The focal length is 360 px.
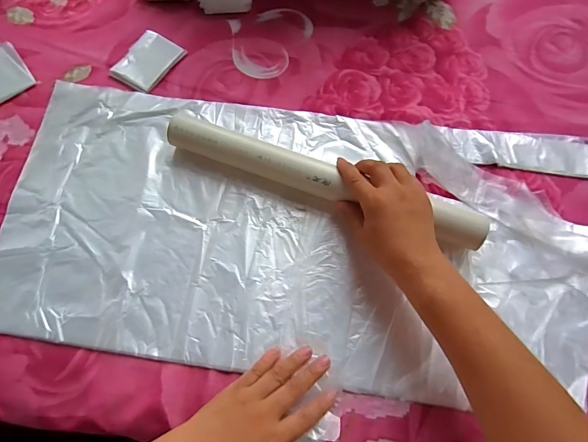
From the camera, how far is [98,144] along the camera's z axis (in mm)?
425

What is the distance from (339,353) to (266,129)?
268mm

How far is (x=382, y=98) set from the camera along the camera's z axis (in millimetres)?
458

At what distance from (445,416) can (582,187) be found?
0.31m

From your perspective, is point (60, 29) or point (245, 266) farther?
point (60, 29)

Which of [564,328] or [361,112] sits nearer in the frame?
[564,328]

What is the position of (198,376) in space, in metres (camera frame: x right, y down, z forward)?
(-0.095, 0.153, 0.350)

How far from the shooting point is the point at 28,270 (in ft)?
1.22

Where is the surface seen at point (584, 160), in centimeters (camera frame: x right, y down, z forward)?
(34.5, -7.1, 43.0)

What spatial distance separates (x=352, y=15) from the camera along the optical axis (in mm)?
501

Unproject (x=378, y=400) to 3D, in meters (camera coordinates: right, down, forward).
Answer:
(0.080, 0.172, 0.345)

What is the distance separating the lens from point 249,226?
397 millimetres

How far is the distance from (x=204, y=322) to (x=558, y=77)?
21.24 inches

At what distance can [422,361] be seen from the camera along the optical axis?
35.5cm

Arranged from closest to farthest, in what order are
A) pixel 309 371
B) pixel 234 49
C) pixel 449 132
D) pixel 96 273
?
pixel 309 371 → pixel 96 273 → pixel 449 132 → pixel 234 49

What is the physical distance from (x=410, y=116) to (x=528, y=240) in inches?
7.69

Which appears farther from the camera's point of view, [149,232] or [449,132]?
[449,132]

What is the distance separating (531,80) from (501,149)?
12.3cm

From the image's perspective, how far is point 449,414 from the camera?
33.8 cm

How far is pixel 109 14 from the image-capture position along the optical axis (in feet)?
1.60

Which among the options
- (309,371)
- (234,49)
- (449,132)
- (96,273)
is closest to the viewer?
(309,371)

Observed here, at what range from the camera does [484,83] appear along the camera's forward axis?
0.47m

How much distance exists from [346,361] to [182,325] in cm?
16.9
